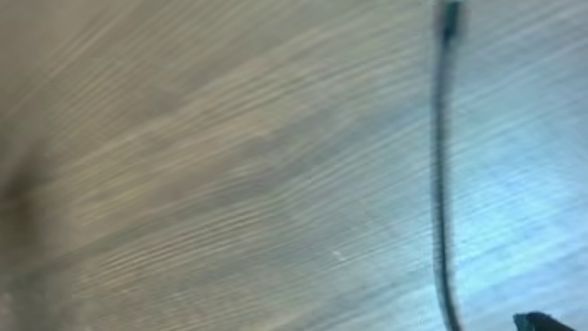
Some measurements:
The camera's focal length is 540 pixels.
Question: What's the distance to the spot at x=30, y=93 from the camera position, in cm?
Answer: I'd estimate 47.3 cm.

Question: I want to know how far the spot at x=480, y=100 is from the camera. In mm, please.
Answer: Estimated at 293 mm.

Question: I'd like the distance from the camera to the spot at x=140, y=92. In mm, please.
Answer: About 409 mm from the camera.

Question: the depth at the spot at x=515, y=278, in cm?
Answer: It's roughly 26.7 cm from the lens.

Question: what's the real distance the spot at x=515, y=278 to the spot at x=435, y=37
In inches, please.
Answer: It's about 5.4 in.

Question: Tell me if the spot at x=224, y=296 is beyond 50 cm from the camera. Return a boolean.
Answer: false

